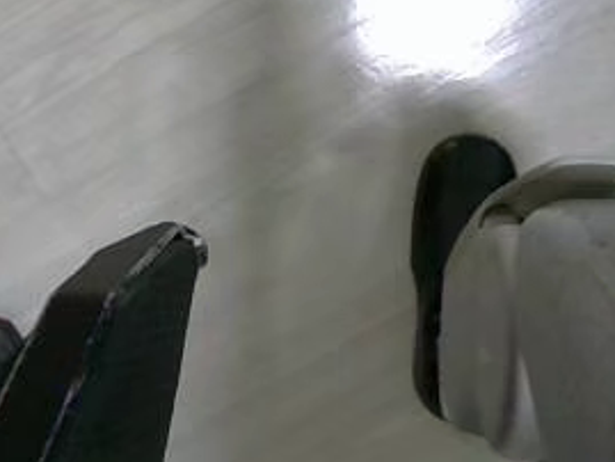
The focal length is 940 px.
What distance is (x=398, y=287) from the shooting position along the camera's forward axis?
0.632 meters

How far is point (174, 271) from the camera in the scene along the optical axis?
0.335ft

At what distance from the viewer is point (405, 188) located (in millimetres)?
618

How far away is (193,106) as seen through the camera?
23.90 inches

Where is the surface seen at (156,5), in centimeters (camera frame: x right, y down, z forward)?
(-9.6, -14.5, 59.9)

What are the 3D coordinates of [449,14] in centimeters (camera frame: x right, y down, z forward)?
(9.2, -14.0, 58.7)

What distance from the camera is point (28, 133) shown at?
616mm

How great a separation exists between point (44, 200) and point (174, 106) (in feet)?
0.341

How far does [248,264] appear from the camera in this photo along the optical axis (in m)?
0.626

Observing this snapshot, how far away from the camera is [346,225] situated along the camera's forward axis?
2.012ft

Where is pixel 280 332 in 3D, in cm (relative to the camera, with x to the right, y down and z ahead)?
(-1.7, 6.7, 63.6)

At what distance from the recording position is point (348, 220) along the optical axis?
0.612m

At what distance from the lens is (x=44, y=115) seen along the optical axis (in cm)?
61.4

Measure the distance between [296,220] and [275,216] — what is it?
0.045 feet

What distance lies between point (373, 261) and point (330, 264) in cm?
3.0
